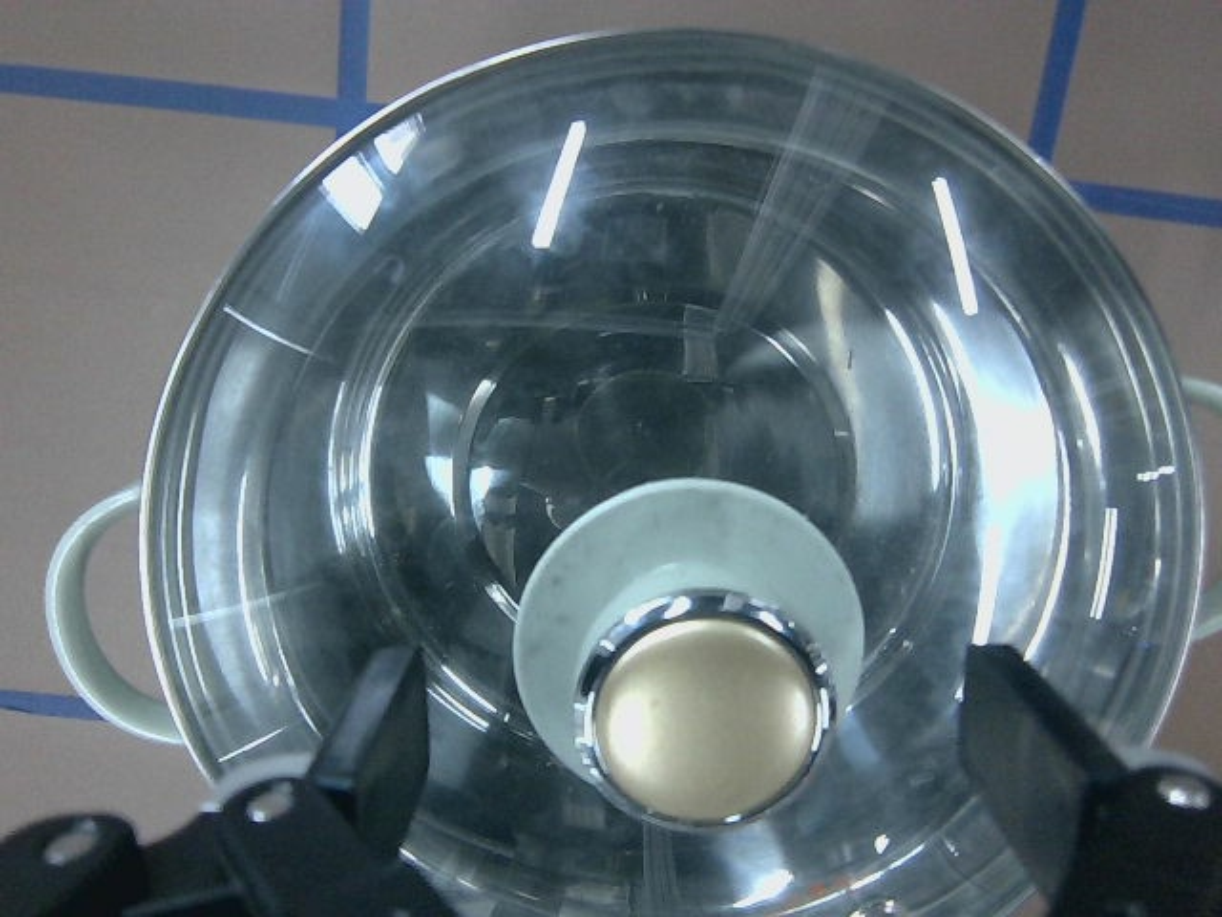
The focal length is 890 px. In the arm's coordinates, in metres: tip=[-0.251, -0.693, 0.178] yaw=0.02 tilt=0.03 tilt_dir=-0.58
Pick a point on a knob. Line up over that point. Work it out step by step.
Knob: pixel (709, 711)
Going straight down, the gripper lands at: (690, 672)
Gap right in the image ~ 0.002 m
Gap up in the image ~ 0.000 m
Image right, in the arm's axes = (cos(yaw), sin(yaw)) = (cos(0.02), sin(0.02)) = (1.000, 0.020)
Image up, in the arm's axes = (-sin(yaw), cos(yaw)) = (-0.020, 1.000)
Move = gap right * image right + gap up * image up = 0.002 * (1.000, 0.020) + 0.000 * (-0.020, 1.000) = (0.002, 0.000) m
Target = tip + move = (-0.251, -0.693) + (0.002, 0.000) = (-0.249, -0.693) m
Length of the move = sqrt(0.002**2 + 0.000**2) = 0.002 m
Already lined up (within 0.02 m)? 0.002 < 0.02, so yes
